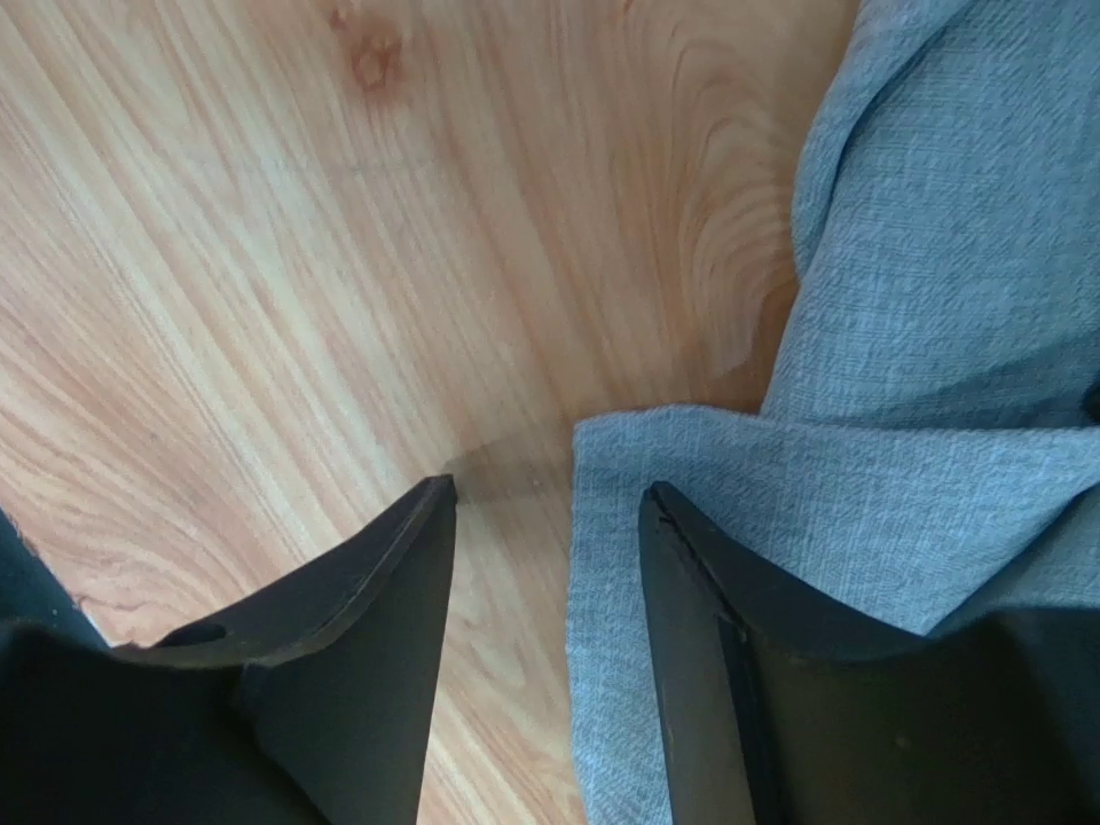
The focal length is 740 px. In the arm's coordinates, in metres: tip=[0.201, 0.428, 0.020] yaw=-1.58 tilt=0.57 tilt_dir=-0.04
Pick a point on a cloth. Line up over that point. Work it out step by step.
Cloth: pixel (1042, 185)
Going straight down, the gripper lands at: (543, 486)
Offset right in the picture: about 0.081 m
Offset up in the picture: about 0.060 m
Picture right, in the arm's axes = (cos(yaw), sin(yaw)) = (cos(-1.58), sin(-1.58)) = (-0.009, -1.000)
Picture up, in the arm's axes = (-sin(yaw), cos(yaw)) = (1.000, -0.009)
Move = offset right * picture right + offset up * picture up = 0.081 * (-0.009, -1.000) + 0.060 * (1.000, -0.009) = (0.059, -0.082) m
Goal = tip + move = (0.201, 0.428) + (0.059, -0.082) = (0.260, 0.346) m
Length of the move = sqrt(0.059^2 + (-0.082)^2) = 0.101 m
Lined up before the move (within 0.02 m)? 0.101 >= 0.02, so no
